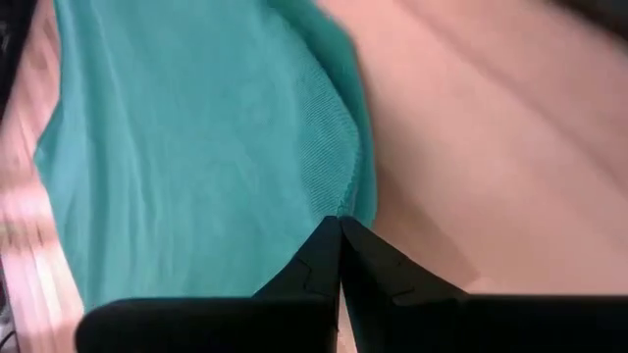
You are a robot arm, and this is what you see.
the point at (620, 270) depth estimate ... 124 millimetres.
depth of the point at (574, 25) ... 135 millimetres.
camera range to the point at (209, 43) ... 245 millimetres.
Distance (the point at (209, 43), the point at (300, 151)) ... 124 millimetres.
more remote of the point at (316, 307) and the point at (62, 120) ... The point at (62, 120).
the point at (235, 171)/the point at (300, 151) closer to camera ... The point at (300, 151).
